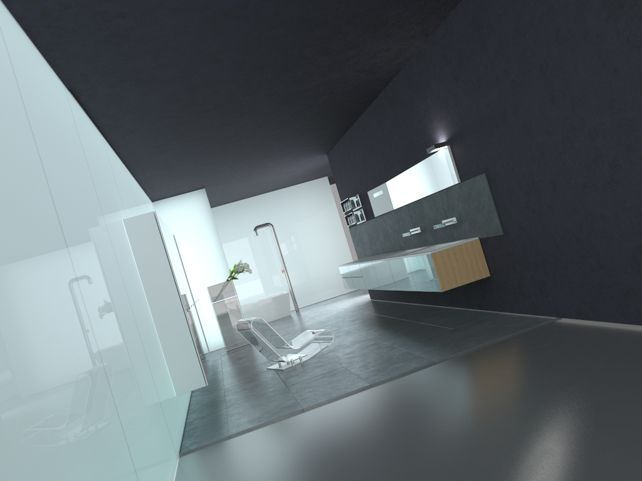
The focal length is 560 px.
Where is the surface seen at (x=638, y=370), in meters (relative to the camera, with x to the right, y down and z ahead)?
(2.36, 0.88, 4.13)

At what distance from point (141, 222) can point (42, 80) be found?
99.0 inches

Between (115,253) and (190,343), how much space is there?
1.81 m

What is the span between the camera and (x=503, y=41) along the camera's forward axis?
19.1 ft

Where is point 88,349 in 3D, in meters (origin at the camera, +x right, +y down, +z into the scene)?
(-1.37, 0.57, 3.28)

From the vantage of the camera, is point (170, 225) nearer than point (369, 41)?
No

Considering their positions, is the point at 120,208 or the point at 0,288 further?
the point at 120,208

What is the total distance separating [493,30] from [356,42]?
159 cm

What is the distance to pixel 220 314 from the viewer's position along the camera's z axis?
12.4 metres

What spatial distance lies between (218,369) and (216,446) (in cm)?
474

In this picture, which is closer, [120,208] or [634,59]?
[634,59]

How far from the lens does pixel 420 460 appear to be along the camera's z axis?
12.2 ft

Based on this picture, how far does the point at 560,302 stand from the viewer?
620cm

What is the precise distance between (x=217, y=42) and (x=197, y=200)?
7.99m

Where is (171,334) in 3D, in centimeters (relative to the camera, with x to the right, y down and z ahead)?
(-180, 99, 669)

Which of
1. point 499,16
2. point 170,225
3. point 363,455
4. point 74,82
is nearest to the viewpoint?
point 363,455

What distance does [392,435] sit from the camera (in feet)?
14.2

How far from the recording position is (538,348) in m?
5.46

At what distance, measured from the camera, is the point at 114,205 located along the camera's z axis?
6.34 meters

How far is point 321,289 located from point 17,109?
1447cm

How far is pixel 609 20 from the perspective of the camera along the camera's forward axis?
14.6ft

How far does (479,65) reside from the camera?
6376 millimetres

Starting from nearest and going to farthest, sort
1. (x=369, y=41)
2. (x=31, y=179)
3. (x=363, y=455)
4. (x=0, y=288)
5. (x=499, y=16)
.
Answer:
1. (x=0, y=288)
2. (x=31, y=179)
3. (x=363, y=455)
4. (x=499, y=16)
5. (x=369, y=41)
